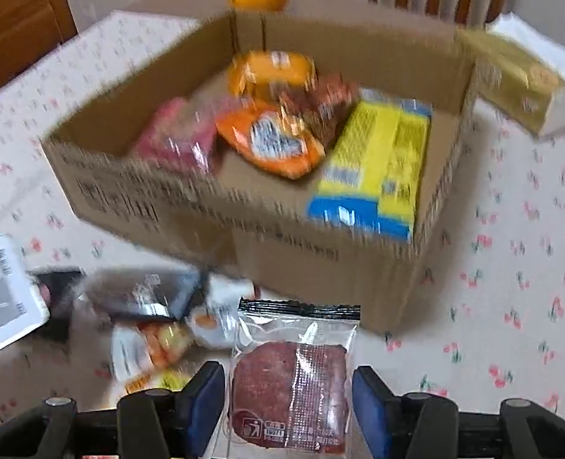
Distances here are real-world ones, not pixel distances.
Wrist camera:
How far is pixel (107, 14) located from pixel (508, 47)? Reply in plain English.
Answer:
Pixel (508, 47) lies at a distance from pixel (107, 14) of about 184.5cm.
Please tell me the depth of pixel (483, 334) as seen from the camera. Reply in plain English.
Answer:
The camera is separated from pixel (483, 334) by 26.2cm.
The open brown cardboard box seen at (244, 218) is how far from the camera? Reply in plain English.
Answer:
Measured from the camera, the open brown cardboard box seen at (244, 218) is 23.4cm away.
